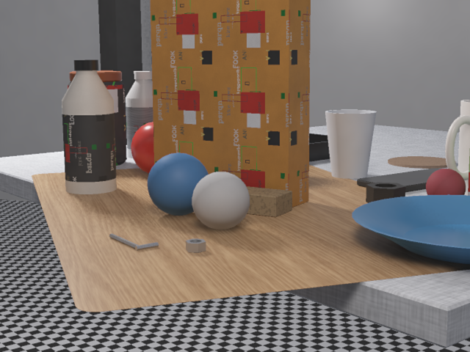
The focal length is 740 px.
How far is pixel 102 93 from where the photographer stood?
0.905m

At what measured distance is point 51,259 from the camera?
296.2 centimetres

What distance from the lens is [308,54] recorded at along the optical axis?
32.42 inches

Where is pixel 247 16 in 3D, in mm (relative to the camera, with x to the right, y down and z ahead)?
(14, -174, 805)

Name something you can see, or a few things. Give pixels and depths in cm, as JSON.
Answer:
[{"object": "ball", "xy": [175, 182], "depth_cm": 75.2}, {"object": "coaster", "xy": [418, 162], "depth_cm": 112.2}]

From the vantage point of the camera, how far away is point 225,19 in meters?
0.821

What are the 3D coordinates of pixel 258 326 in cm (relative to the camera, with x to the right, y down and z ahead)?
(7.2, 45.6, 222.7)

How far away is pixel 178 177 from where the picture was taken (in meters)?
0.752

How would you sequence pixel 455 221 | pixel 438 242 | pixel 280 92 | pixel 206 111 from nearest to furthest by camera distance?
pixel 438 242 → pixel 455 221 → pixel 280 92 → pixel 206 111

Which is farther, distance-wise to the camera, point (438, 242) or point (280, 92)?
point (280, 92)

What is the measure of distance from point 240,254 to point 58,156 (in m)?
0.688

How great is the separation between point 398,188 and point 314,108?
271.7cm

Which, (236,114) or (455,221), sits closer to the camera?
(455,221)

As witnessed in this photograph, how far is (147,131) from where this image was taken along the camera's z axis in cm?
101.7

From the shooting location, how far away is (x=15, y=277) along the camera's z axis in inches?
107.60

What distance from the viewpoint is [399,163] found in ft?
3.640

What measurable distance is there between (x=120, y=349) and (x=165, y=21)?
139.3cm

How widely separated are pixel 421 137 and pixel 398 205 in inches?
30.62
